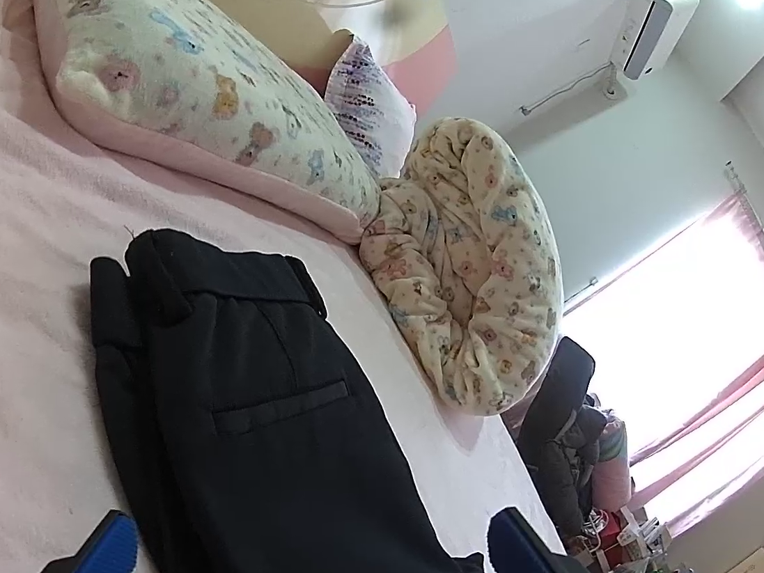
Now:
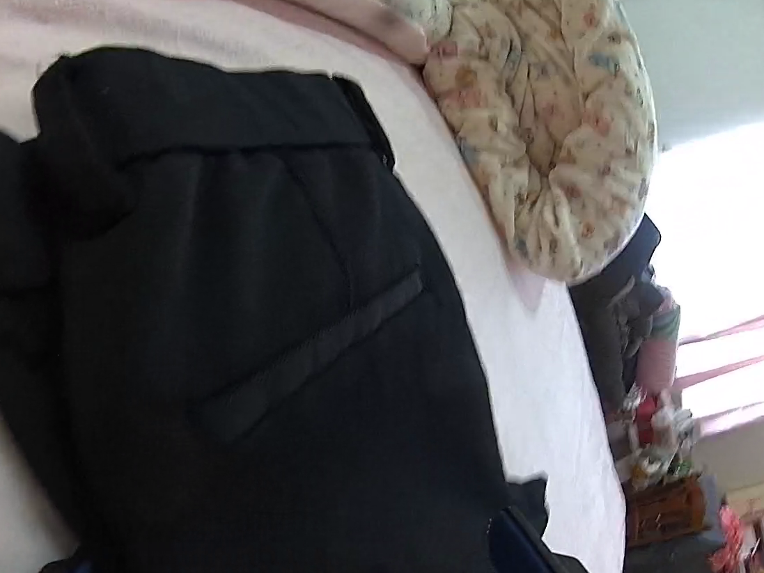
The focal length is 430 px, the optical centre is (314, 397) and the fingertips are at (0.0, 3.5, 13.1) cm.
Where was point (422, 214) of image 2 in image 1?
[343, 349]
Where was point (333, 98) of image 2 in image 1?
[285, 271]
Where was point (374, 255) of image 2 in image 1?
[311, 364]
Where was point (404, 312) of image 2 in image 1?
[334, 403]
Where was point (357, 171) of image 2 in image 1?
[300, 316]
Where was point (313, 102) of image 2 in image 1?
[273, 273]
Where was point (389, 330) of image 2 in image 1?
[322, 411]
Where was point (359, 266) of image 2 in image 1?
[301, 368]
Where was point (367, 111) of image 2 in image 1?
[307, 281]
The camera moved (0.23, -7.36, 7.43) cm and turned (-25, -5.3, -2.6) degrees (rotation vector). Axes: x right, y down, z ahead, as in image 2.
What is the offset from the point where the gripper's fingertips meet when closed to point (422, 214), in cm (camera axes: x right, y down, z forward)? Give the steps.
Same point in image 1: (343, 349)
Lens distortion: too large to triangulate
Depth by eye: about 18.8 cm
Right of the camera: about 5.2 cm
Down from the camera: about -8.8 cm
Offset = (right, down, depth) - fingertips = (5.2, -8.8, 18.8) - (0.0, 3.5, 13.1) = (5.2, -12.3, 5.7) cm
Between the fingers? no
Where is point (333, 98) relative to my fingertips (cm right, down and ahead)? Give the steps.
Same point in image 1: (285, 271)
Lens distortion: too large to triangulate
Depth by eye: about 15.2 cm
Right of the camera: about 0.9 cm
Down from the camera: about -12.9 cm
Offset = (right, down, depth) - fingertips = (0.9, -12.9, 15.2) - (0.0, 3.5, 13.1) = (0.9, -16.4, 2.1) cm
Between the fingers? no
